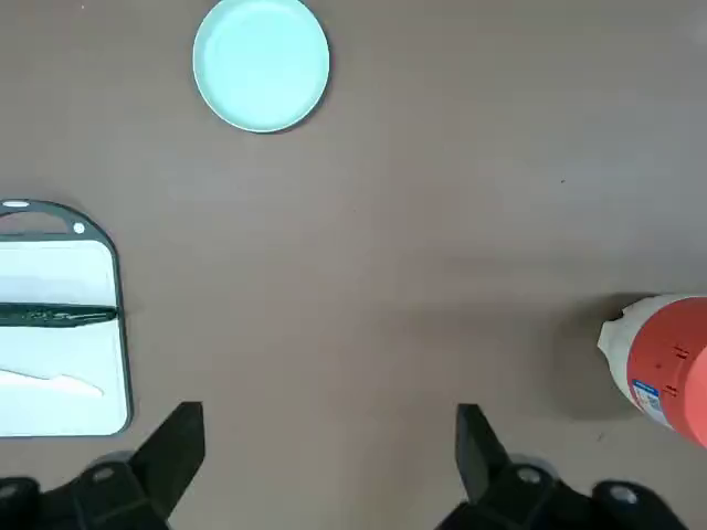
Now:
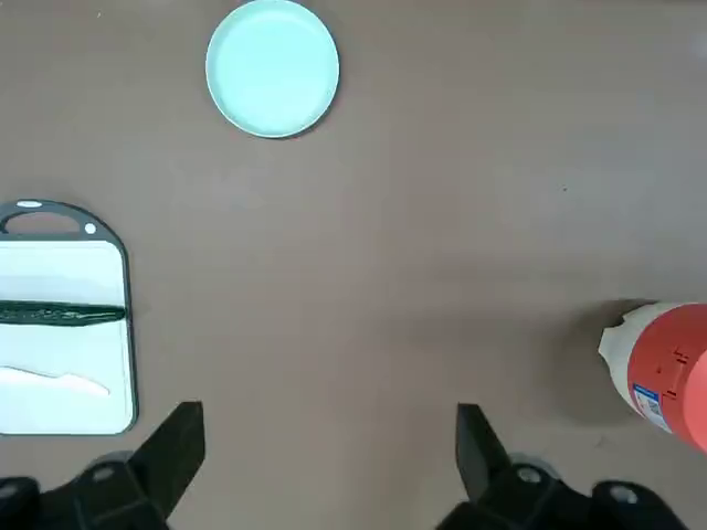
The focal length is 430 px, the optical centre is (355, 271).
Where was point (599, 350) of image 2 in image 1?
[598, 345]
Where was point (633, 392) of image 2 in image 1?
[633, 387]
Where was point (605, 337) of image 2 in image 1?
[605, 331]
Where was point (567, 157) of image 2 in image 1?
[564, 148]
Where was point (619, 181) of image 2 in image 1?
[617, 172]
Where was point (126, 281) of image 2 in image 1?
[117, 280]
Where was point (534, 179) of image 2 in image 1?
[530, 171]
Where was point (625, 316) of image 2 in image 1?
[625, 310]
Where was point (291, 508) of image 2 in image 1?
[288, 507]
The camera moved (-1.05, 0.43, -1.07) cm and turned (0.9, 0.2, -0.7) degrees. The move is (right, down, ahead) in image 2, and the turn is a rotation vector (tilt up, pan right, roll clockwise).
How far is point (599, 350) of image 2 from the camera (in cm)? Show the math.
In image 1: (598, 345)
Lens distortion: small
With the camera's turn undone = (598, 345) rotated by (-0.9, -0.2, 0.7) degrees = (596, 355)
Shift in y = 355 - 350 = 5 px, too small to triangulate
Depth by eye ~ 64.5 cm
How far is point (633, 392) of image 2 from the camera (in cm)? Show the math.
In image 1: (633, 387)
Lens distortion: small
With the camera's turn undone = (633, 387) rotated by (-0.9, -0.2, 0.7) degrees = (631, 397)
Shift in y = 397 - 392 = 5 px, too small to triangulate
Depth by eye ~ 55.3 cm
